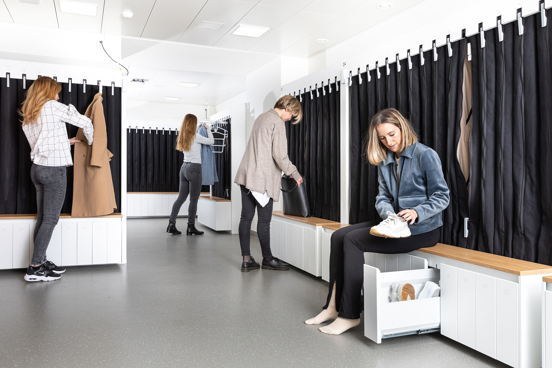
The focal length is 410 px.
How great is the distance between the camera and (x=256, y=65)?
18.4ft

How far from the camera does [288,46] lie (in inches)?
187

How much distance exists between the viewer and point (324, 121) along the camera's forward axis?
3.89m

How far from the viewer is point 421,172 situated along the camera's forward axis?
89.0 inches

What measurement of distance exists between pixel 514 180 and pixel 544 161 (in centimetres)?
19

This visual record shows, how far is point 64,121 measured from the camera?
338 cm

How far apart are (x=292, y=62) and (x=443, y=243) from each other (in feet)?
11.0

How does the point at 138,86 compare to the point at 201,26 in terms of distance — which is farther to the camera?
the point at 138,86

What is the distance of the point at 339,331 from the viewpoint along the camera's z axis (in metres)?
2.21

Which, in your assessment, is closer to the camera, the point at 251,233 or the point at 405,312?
the point at 405,312

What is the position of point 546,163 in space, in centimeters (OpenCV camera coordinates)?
(129, -10, 196)

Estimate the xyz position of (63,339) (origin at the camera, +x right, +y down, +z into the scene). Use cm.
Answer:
(-110, 81, 213)

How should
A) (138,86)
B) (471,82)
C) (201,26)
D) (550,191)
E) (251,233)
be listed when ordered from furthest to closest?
1. (138,86)
2. (251,233)
3. (201,26)
4. (471,82)
5. (550,191)

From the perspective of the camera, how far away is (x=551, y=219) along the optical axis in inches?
76.4

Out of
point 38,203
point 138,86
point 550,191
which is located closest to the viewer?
point 550,191

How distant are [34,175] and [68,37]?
165 cm

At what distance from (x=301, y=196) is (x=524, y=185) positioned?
1.95 metres

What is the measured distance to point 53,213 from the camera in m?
3.36

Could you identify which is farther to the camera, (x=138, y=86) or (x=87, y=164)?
(x=138, y=86)

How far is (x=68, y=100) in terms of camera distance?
3863mm

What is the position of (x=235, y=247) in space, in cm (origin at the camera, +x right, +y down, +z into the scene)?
(-48, 76, 491)

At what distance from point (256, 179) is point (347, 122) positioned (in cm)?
93

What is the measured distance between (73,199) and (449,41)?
3.28 metres
